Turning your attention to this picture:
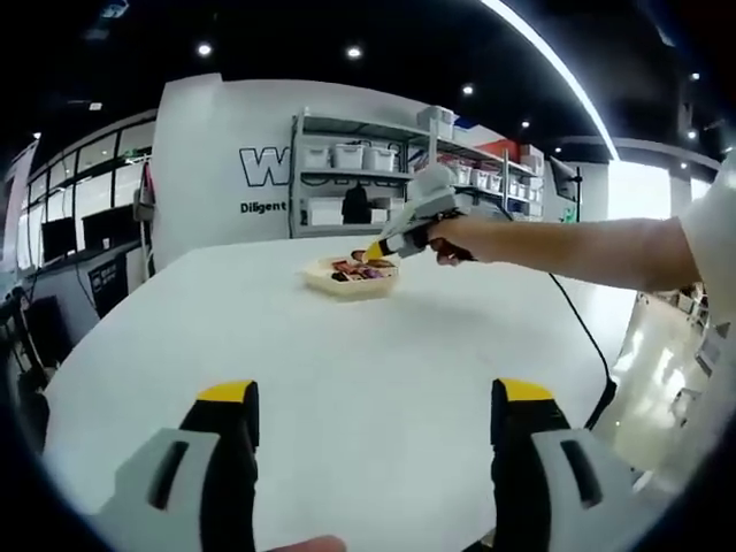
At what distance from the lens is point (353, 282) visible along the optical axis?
412mm

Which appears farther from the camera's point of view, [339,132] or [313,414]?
[339,132]

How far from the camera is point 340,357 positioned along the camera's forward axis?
258mm

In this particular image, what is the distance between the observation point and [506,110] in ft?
9.624

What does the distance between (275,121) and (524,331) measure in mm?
2894

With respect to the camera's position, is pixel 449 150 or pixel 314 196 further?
pixel 449 150

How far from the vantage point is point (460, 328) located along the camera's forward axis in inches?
12.78

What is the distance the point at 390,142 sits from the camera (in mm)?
2821

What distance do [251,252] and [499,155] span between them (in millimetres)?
4512

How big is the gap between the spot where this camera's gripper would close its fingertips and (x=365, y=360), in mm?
137

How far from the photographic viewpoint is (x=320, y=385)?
0.211 meters

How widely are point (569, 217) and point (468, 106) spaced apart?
3051 millimetres

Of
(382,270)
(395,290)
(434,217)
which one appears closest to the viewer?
(434,217)

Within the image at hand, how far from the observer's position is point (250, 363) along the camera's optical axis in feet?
0.755

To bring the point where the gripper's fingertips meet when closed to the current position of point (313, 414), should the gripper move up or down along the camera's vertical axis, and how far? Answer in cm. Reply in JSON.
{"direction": "down", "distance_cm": 6.4}

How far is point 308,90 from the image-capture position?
2.200m

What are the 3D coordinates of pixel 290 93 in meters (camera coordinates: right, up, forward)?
(-0.954, 2.125, 2.114)

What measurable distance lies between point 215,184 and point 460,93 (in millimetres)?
3483

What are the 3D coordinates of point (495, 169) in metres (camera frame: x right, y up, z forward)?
(2.123, 1.849, 3.528)

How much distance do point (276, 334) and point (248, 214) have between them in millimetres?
2469

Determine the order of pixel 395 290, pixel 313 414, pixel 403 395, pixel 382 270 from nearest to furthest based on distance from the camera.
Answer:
pixel 313 414 < pixel 403 395 < pixel 395 290 < pixel 382 270

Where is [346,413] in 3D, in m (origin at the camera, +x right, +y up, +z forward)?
(-0.021, -0.114, 0.179)

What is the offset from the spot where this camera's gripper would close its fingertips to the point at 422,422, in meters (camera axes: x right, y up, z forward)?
(0.043, -0.068, 0.044)

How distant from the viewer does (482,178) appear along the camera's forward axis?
2.963 meters

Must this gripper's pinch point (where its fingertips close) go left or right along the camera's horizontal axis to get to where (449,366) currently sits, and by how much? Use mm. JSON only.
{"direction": "right", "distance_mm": 86}

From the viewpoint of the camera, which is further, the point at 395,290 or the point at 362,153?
the point at 362,153

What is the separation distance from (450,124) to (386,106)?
887 mm
